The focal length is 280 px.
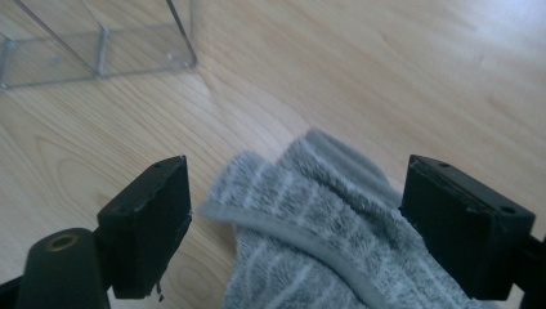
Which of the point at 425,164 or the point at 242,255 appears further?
the point at 242,255

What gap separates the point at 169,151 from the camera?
7.86 inches

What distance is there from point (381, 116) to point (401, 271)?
0.105 metres

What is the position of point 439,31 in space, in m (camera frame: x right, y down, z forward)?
(0.136, -0.100, 0.226)

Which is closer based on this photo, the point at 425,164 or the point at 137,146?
the point at 425,164

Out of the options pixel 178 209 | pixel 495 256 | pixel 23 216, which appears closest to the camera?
pixel 495 256

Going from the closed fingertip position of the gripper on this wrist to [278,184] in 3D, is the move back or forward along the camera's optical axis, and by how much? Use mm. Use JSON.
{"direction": "forward", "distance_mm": 48}

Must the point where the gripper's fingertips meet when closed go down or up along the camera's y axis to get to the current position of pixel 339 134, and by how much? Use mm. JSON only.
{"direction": "up", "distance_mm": 21}

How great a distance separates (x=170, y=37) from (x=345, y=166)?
17.6 centimetres

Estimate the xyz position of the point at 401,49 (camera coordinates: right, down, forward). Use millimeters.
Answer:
(102, -83, 221)

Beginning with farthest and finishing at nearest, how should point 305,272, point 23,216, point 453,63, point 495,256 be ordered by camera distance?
point 453,63, point 23,216, point 305,272, point 495,256

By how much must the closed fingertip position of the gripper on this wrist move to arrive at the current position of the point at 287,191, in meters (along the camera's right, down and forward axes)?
(0.000, 0.015, 0.047)

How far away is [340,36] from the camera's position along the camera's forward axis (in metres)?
0.227

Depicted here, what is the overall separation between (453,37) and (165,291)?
0.925 ft

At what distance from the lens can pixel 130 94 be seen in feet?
0.707

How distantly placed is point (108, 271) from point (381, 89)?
0.204 m

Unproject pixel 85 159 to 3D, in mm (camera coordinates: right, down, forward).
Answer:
(-134, 4, 200)

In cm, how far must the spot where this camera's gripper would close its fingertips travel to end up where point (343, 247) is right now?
6.9

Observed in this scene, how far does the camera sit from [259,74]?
8.57 inches

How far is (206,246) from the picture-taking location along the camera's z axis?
0.179 meters

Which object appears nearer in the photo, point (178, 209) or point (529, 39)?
point (178, 209)

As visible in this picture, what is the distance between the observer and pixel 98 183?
0.194m

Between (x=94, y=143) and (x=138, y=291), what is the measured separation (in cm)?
17.4

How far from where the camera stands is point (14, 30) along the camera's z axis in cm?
23.9

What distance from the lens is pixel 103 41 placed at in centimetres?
23.2

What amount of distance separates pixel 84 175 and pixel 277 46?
17.3 cm

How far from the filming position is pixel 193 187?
0.191 metres
